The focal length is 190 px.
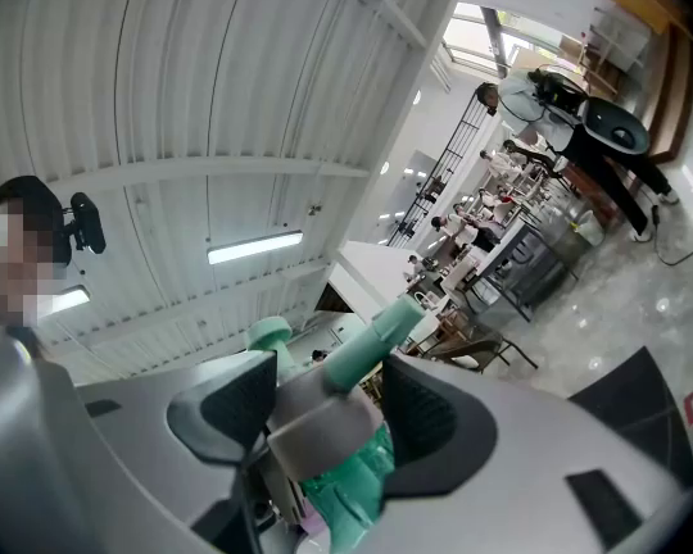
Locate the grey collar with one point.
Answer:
[317,423]

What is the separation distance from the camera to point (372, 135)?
2.391m

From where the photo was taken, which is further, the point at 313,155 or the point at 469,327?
the point at 469,327

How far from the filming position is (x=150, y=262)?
150.3 cm

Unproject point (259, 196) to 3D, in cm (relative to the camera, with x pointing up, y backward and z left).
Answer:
(92.9, -198.9, 100.2)

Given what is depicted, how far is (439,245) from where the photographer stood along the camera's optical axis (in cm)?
656.2

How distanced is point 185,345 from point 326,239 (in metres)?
3.516

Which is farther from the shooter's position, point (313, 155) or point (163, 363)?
point (163, 363)

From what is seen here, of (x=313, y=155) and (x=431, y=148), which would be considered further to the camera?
(x=431, y=148)

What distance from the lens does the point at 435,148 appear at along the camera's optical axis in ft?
21.103

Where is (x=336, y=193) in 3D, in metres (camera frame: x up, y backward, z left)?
(1.324, -2.870, 0.137)

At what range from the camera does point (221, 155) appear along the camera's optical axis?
1342 millimetres

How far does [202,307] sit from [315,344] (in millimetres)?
3320

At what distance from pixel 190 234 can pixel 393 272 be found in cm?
463.6

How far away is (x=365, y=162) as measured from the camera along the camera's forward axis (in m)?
2.639

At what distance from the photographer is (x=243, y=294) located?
286.9 cm

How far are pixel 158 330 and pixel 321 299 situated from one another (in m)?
3.746

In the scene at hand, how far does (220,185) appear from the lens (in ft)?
5.066
